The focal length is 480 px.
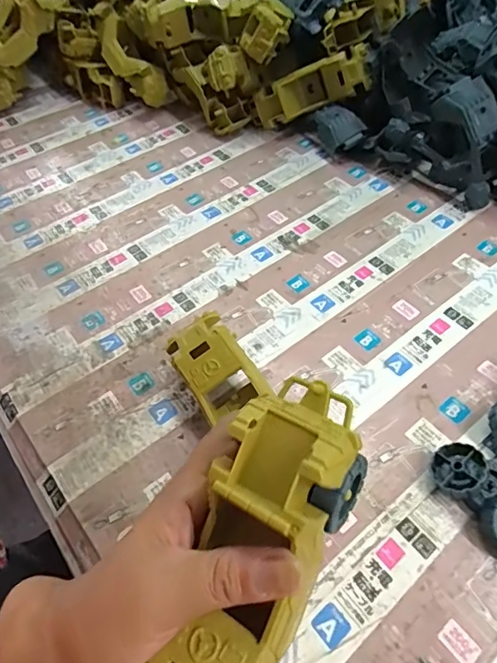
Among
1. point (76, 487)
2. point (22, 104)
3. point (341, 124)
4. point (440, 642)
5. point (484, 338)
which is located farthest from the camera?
point (22, 104)

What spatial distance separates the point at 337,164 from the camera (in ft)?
2.07

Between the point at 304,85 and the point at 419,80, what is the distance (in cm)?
15.2

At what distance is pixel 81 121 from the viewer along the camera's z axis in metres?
0.73

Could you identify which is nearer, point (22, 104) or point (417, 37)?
point (417, 37)

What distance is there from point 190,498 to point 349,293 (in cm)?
31.3

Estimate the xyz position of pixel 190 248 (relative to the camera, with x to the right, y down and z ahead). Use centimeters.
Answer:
(-6.6, -9.6, 54.0)

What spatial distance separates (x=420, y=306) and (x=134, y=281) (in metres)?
0.30

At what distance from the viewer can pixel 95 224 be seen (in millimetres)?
573

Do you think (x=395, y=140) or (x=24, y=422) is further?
(x=395, y=140)

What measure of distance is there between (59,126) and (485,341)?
2.180ft

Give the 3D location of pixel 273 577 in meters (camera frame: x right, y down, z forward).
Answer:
(0.010, 0.099, 0.196)

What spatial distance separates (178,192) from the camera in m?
0.61

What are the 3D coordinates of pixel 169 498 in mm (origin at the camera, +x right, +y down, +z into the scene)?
(-39, 82, 235)

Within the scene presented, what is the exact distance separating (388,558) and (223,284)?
0.29 metres

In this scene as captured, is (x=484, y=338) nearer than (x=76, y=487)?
No

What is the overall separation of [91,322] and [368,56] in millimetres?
466

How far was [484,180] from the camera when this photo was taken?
1.773 ft

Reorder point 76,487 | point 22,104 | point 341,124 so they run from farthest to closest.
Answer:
point 22,104 > point 341,124 > point 76,487

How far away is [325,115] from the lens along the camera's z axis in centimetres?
62.1

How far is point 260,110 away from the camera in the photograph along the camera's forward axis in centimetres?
64.3

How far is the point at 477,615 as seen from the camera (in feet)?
1.06

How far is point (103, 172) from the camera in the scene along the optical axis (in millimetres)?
642
